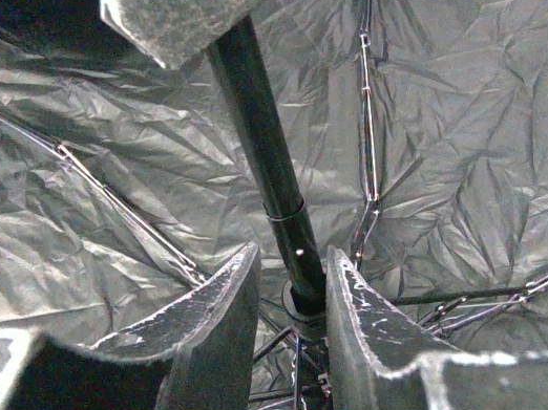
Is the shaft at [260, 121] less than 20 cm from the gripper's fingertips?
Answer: Yep.
